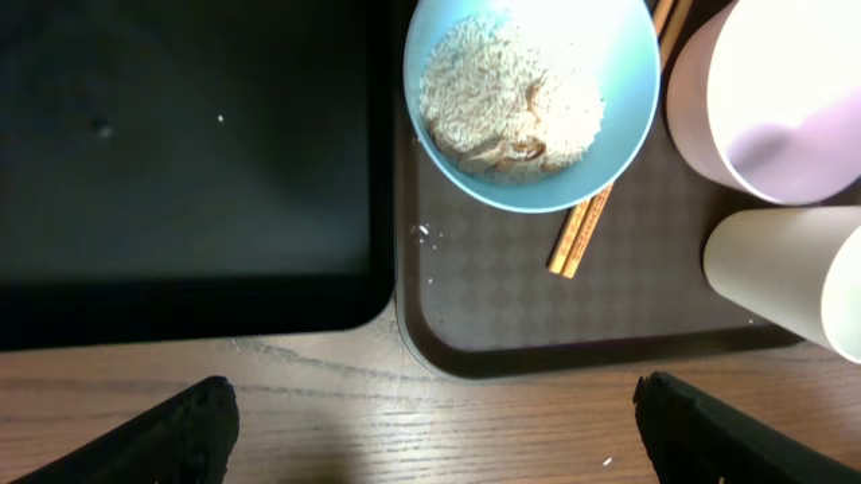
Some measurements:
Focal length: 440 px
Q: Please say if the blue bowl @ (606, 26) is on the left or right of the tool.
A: right
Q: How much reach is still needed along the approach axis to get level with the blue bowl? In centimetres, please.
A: 16.1 cm
